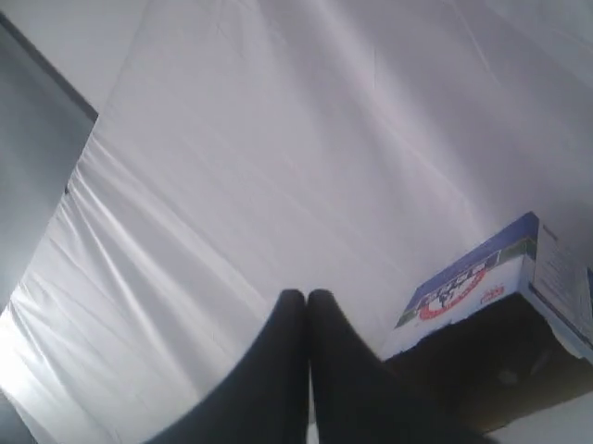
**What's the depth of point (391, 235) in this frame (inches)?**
24.3 inches

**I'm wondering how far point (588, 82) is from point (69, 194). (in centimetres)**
80.1 centimetres

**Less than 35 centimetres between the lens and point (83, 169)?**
no

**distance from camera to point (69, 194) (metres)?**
0.826 metres

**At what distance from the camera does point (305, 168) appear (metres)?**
0.649 metres

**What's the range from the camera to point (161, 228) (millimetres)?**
755 millimetres

